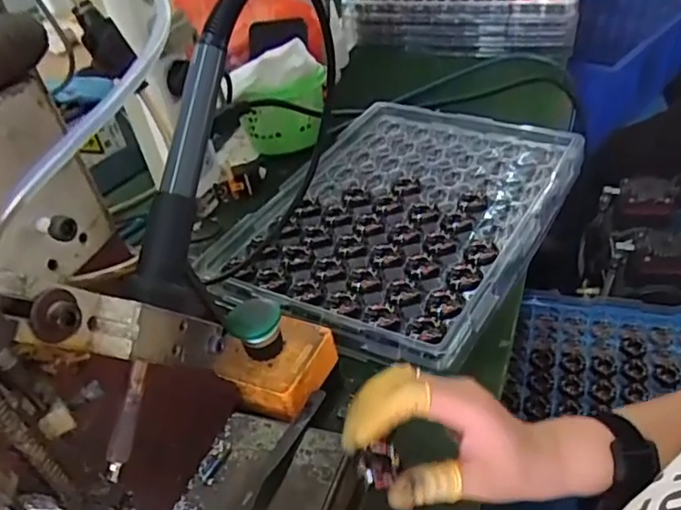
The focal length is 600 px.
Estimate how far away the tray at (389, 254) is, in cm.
61.8
